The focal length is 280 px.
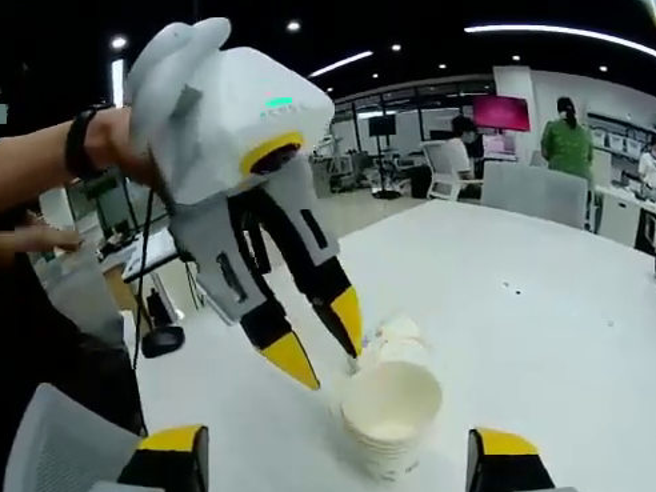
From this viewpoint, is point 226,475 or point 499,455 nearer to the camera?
point 499,455

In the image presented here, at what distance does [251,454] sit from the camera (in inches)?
9.10

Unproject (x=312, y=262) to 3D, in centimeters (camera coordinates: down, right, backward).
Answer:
(1.0, -1.0, -18.2)

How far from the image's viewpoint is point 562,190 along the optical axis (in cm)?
74.6

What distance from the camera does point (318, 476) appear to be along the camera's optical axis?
20.1cm

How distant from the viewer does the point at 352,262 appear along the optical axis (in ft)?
2.17

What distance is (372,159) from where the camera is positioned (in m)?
5.17

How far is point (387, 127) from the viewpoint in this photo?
3744mm

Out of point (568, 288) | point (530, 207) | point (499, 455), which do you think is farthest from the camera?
point (530, 207)

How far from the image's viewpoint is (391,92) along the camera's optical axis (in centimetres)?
485.4

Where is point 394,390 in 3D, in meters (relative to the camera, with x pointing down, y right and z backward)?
(0.107, 0.050, -0.186)

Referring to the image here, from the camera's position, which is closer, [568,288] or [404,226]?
[568,288]

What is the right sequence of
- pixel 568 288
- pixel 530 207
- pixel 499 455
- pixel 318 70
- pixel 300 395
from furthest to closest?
pixel 318 70, pixel 530 207, pixel 568 288, pixel 300 395, pixel 499 455

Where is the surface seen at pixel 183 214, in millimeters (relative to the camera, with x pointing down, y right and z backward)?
(-20, -78, -138)

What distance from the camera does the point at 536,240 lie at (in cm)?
64.5

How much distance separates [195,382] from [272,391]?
0.437 feet

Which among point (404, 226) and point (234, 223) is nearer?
point (234, 223)

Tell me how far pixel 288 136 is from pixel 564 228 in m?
1.03

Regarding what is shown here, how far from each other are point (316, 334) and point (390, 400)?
0.25 metres

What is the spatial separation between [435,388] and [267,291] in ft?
0.44

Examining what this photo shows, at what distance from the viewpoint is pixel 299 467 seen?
0.21 m

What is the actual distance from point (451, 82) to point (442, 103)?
47.7 cm

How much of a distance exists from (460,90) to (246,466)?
550.5cm
